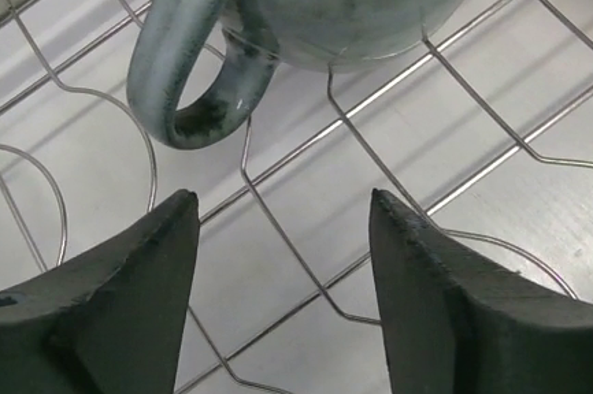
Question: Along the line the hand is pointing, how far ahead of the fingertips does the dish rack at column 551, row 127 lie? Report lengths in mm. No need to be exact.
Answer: 55

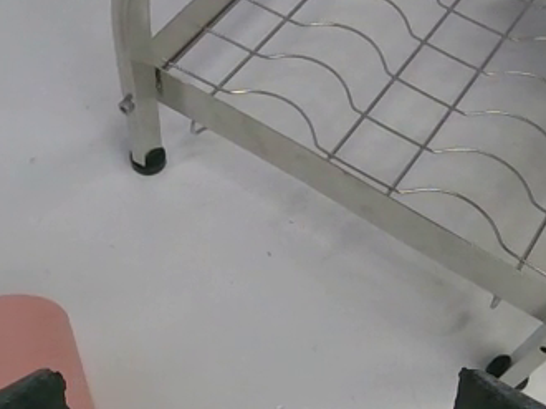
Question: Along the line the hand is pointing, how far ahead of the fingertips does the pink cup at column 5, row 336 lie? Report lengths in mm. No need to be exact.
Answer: 101

